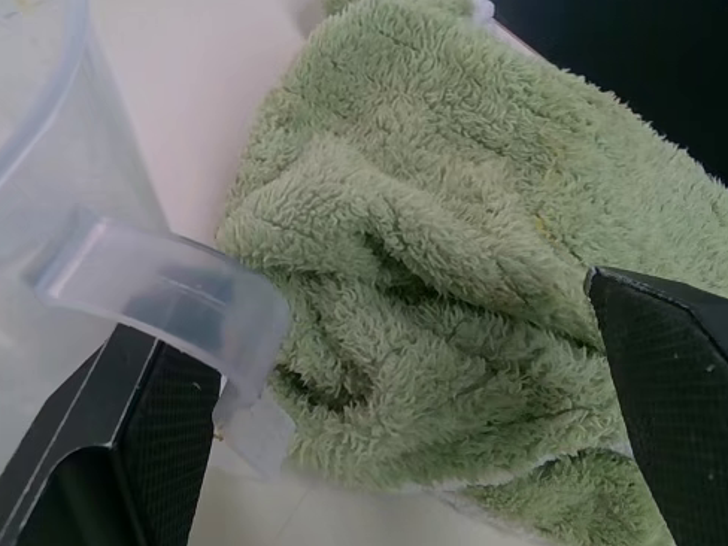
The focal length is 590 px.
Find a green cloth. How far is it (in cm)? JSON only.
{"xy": [485, 312], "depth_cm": 11.6}
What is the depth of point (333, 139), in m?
0.139
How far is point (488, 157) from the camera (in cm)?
13.2
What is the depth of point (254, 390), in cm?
8.1
